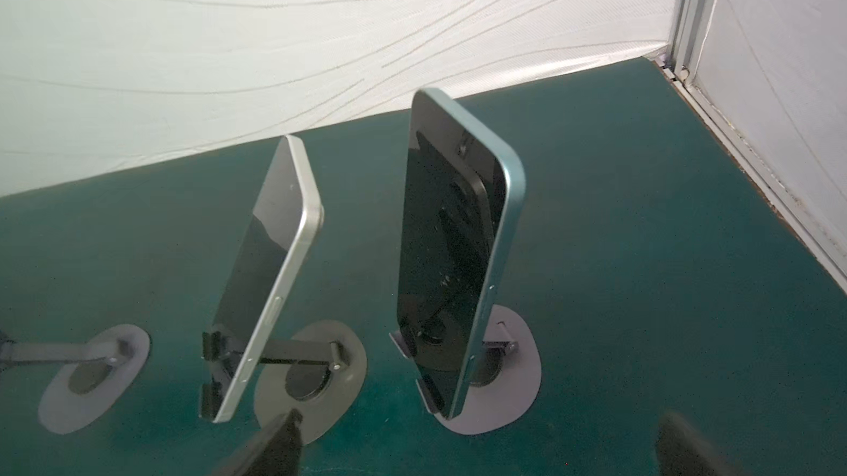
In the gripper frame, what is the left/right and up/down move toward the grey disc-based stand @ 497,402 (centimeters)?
1.6 to the right; 12.1 down

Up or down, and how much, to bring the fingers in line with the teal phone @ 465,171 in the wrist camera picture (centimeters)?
4.1 up

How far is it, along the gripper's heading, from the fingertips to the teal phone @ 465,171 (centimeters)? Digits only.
8.1

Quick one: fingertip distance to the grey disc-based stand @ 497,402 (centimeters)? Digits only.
16.4

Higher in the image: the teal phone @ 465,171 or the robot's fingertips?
the teal phone @ 465,171

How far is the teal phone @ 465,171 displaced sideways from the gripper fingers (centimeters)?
0.4 to the left

